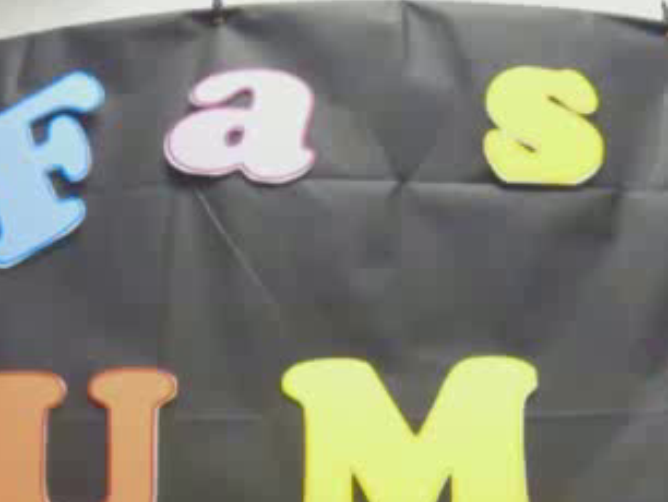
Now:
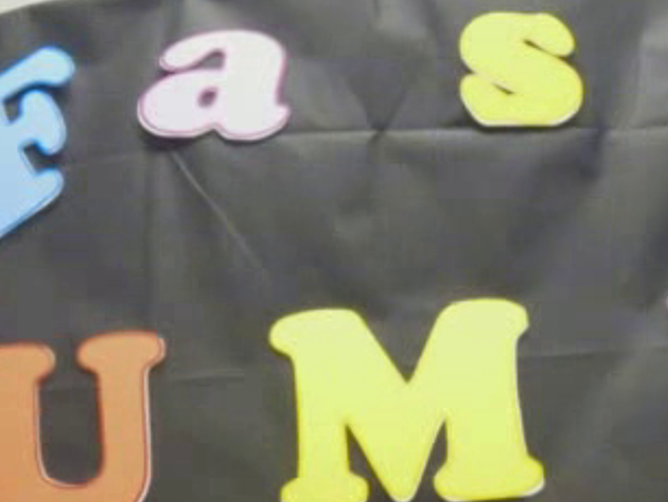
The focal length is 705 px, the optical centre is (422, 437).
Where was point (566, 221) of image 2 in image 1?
[580, 281]
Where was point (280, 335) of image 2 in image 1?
[292, 380]
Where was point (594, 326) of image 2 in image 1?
[602, 388]
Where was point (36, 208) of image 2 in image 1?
[56, 235]
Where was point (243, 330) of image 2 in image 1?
[256, 374]
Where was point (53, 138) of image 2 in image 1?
[78, 166]
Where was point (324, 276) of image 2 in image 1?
[339, 324]
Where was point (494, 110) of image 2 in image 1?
[516, 166]
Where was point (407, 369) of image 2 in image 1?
[415, 422]
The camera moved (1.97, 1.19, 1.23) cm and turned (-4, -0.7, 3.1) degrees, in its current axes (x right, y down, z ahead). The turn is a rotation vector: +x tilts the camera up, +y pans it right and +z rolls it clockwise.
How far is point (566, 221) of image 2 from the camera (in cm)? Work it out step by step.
Same point in image 1: (580, 281)
Lens distortion: too large to triangulate
Depth ≈ 89.7 cm
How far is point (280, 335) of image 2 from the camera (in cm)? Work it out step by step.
Same point in image 1: (292, 380)
Lens distortion: too large to triangulate
Depth ≈ 87.4 cm
